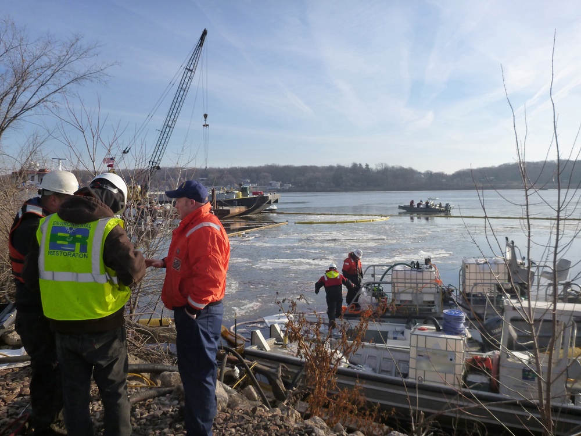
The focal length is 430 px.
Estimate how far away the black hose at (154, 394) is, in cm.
352.1
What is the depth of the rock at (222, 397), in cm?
373.8
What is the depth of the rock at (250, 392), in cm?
456.2
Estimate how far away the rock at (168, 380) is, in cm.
393.8
